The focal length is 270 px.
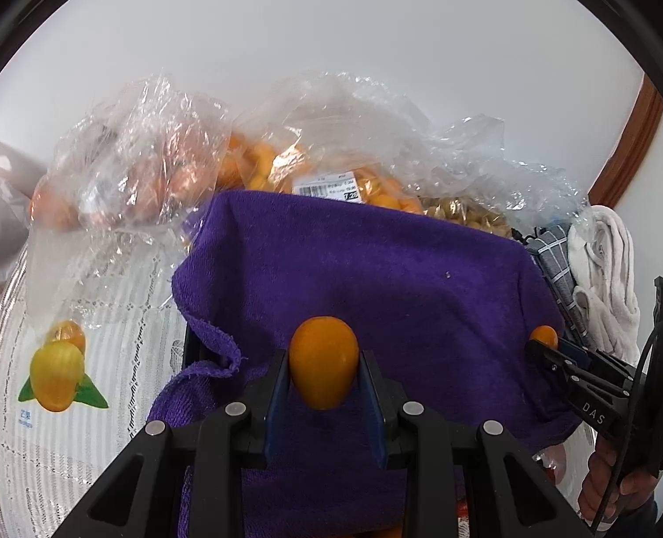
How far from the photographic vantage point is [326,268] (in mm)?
201

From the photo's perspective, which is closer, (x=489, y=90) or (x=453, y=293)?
(x=453, y=293)

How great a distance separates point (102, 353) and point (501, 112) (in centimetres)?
49.0

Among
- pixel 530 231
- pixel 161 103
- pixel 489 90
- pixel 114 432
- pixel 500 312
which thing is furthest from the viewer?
pixel 530 231

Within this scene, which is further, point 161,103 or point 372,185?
point 372,185

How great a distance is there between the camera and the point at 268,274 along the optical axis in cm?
18.3

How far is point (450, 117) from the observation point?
0.852 feet

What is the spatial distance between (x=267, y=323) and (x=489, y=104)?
1.228 feet

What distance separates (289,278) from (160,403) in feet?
0.392

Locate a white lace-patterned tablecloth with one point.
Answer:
[86, 424]

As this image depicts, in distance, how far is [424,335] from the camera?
0.606ft

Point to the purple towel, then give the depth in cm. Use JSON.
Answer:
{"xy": [371, 270], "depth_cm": 21.2}

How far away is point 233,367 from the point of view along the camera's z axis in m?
0.105

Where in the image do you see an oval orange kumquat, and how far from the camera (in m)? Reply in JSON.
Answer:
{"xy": [324, 367], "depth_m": 0.104}

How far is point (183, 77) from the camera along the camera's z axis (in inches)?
7.57

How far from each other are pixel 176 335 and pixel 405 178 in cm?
24.8

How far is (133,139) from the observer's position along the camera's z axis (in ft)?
0.499

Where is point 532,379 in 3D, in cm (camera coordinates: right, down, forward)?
(18.7, 9.7, 18.2)

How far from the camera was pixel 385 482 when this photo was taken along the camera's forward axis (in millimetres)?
111

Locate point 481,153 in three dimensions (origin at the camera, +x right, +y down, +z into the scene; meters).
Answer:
(0.173, -0.136, 0.257)
